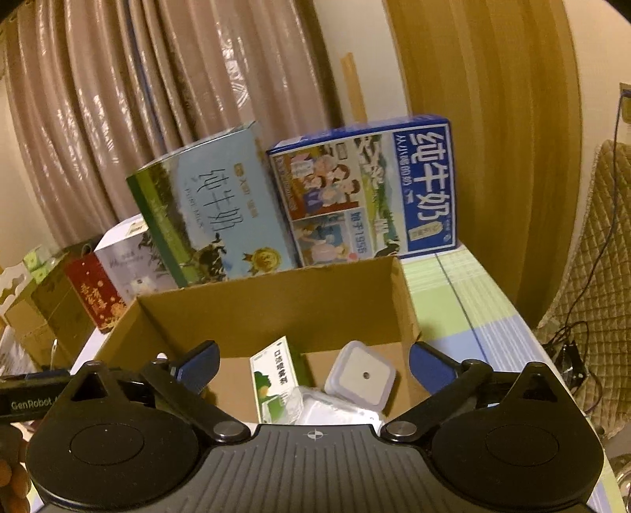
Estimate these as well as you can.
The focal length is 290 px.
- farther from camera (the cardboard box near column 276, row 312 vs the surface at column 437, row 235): the surface at column 437, row 235
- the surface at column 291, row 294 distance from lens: 0.31 m
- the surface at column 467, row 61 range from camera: 0.37 m
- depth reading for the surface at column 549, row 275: 0.64 m
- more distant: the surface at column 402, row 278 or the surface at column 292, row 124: the surface at column 292, row 124
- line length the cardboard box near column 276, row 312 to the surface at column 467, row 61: 0.53 m
